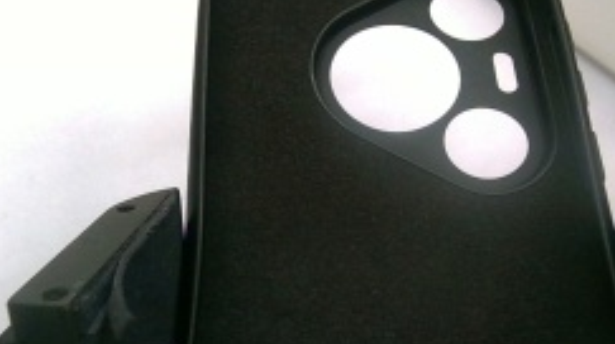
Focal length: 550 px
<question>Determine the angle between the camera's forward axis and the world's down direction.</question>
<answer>42 degrees</answer>
